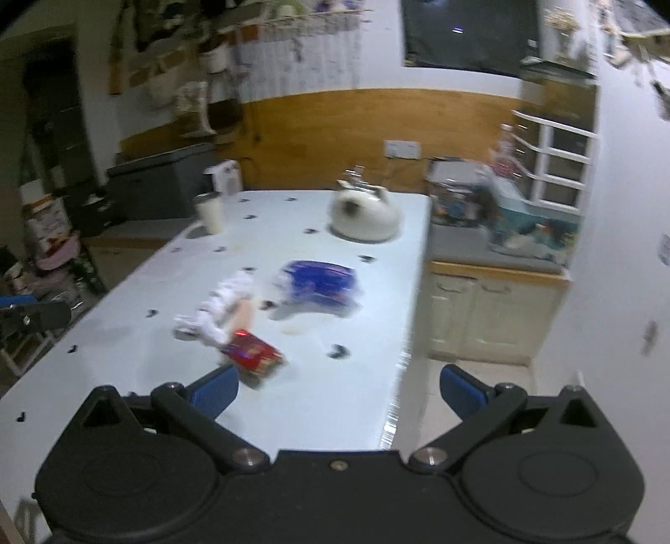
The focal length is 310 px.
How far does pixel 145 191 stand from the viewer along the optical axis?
151.2 cm

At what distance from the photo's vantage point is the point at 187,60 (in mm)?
1313

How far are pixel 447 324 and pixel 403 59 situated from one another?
48.33 inches

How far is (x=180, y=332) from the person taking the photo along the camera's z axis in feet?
1.633

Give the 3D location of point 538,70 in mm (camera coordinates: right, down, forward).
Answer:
(621, -694, 651)

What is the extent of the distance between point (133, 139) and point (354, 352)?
2.366m

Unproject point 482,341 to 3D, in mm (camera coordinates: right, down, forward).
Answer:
(595, 218, 1218)

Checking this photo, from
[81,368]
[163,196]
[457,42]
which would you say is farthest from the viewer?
[163,196]

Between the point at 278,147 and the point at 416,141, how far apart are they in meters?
0.740

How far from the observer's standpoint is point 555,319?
1.009 metres

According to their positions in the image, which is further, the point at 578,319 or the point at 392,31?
the point at 392,31

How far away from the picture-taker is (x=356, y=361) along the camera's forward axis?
16.77 inches

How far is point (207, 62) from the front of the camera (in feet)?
4.198

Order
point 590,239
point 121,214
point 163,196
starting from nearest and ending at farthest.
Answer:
point 590,239 → point 163,196 → point 121,214

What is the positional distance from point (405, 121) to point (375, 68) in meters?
0.311

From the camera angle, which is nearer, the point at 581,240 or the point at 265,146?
the point at 581,240

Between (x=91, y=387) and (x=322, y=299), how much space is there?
0.449 meters

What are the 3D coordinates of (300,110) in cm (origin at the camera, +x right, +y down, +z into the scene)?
(-21.4, -93.3, 141.5)

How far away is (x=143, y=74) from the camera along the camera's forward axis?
1.418 meters

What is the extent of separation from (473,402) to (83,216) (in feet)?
7.918

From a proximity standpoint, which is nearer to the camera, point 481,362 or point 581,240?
point 581,240

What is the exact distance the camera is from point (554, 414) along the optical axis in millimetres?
65

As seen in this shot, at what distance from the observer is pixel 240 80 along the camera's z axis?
1370mm
